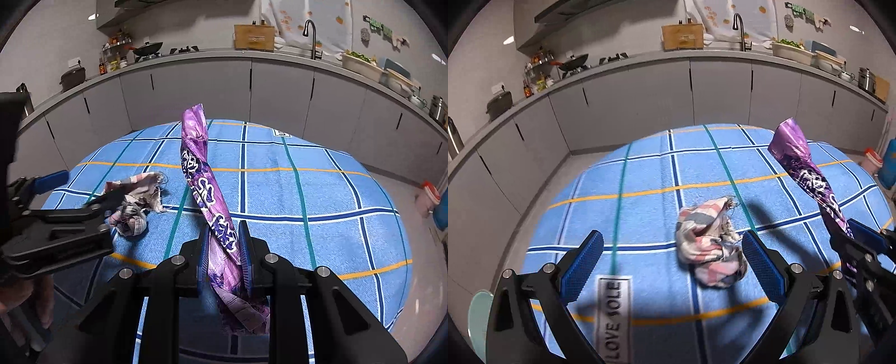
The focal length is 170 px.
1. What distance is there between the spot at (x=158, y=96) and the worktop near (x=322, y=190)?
150.9cm.
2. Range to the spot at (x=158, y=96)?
130.4cm.
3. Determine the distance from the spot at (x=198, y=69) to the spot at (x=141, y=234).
125.7cm.
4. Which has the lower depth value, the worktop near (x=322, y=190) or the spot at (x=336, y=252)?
The spot at (x=336, y=252).
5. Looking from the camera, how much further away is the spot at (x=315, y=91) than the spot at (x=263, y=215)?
73.3cm.
